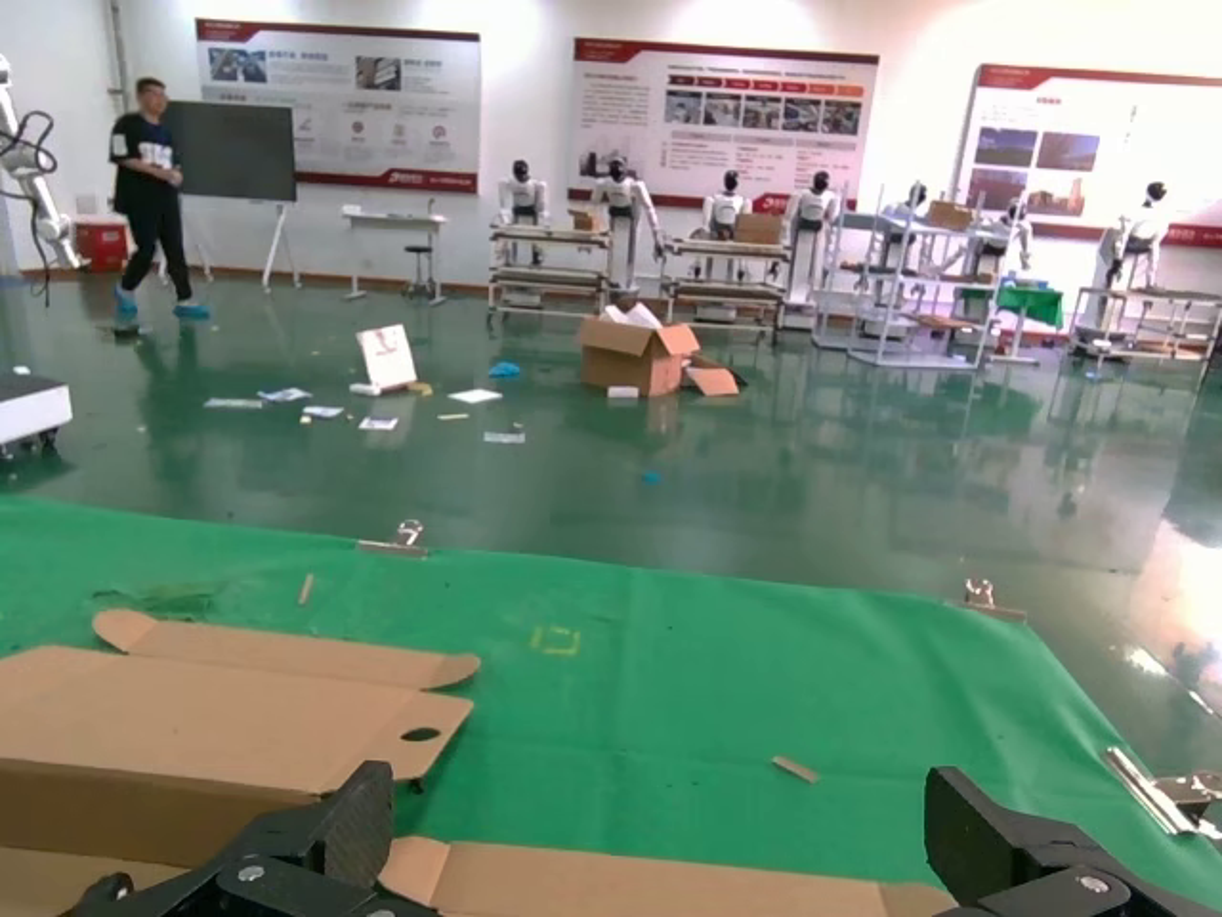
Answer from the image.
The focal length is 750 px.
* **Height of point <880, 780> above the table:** 0.0 centimetres
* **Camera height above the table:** 33.9 centimetres
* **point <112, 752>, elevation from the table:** 4.1 centimetres
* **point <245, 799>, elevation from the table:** 4.1 centimetres
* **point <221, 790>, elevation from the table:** 4.4 centimetres
